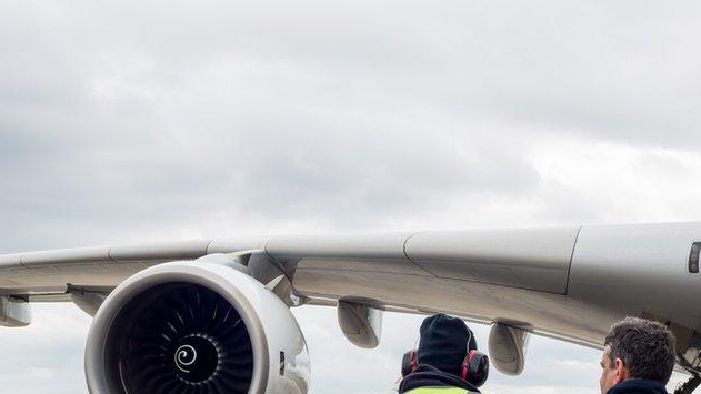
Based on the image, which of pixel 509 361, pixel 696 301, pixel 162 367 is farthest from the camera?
pixel 509 361

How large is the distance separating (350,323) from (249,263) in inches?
58.7

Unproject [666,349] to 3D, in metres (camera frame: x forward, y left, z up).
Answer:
(2.95, -0.79, -0.38)

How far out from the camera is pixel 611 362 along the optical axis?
3.07 metres

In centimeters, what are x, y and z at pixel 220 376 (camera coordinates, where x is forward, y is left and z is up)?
(832, 93, -129)

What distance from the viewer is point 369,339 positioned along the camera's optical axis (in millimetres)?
10064

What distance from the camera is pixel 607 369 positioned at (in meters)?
3.10

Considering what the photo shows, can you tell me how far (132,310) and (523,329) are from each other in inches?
141

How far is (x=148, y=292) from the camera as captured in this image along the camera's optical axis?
8.45 m

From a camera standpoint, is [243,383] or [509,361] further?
[509,361]

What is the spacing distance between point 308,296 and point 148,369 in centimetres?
180

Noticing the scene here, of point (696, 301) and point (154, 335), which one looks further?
point (154, 335)

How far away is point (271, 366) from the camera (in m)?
7.85

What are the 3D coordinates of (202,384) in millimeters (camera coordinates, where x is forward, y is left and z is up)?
(8391, 1070, -1360)

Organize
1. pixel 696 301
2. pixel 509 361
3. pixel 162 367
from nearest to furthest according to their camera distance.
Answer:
pixel 696 301 → pixel 162 367 → pixel 509 361

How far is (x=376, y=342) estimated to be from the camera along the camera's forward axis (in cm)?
1011

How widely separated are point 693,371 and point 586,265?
7.67 feet

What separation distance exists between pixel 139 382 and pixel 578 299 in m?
3.19

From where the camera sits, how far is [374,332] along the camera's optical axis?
396 inches

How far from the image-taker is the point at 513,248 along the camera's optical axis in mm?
7601

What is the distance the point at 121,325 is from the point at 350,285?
1.83 metres

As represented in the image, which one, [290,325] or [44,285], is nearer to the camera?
[290,325]

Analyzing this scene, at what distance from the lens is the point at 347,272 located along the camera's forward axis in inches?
343
